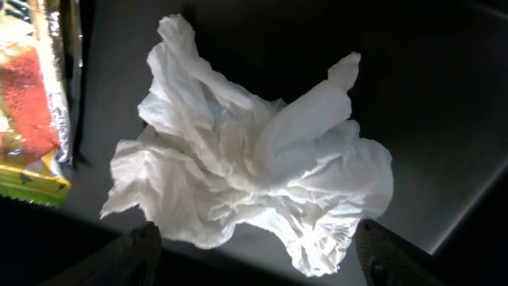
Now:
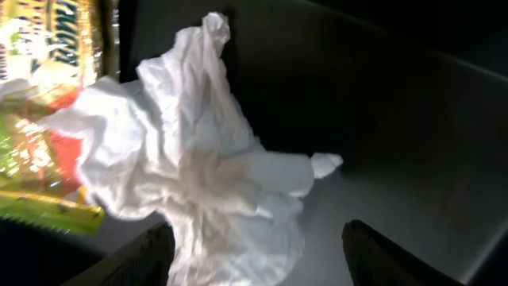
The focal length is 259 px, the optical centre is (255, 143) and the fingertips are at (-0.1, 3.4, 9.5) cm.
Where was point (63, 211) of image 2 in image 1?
[25, 181]
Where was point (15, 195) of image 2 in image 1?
out of view
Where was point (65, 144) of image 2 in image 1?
[24, 111]
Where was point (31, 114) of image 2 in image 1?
out of view
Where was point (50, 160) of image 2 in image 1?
[8, 127]
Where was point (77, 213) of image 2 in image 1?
[41, 183]
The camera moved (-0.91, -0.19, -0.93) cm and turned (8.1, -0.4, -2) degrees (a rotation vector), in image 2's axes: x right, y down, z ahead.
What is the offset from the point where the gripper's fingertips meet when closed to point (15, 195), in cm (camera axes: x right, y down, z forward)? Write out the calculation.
Match in image 1: out of view, so can't triangulate
Estimated depth ≈ 11.3 cm
Right of the camera = (x − centre x) × depth ÷ focal length = (15 − 255) × 11.3 ÷ 259 = -10.5 cm
Down from the camera = (y − centre y) × depth ÷ focal length = (195 − 143) × 11.3 ÷ 259 = 2.3 cm
From the fingertips = (right, down, depth) − fingertips = (-10.5, 2.3, 11.3) − (-0.1, 3.4, 9.5) = (-10.4, -1.1, 1.8) cm
If I closed now, would that point be between the fingertips? no
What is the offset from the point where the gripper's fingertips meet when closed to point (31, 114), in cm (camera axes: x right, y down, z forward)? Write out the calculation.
Match in image 1: out of view, so can't triangulate
Estimated depth ≈ 11.2 cm
Right of the camera ≈ -9.9 cm
Down from the camera ≈ -1.3 cm
From the fingertips = (right, down, depth) − fingertips = (-9.9, -1.3, 11.2) − (-0.1, 3.4, 9.5) = (-9.8, -4.7, 1.7) cm
If I closed now, would that point be between the fingertips? no
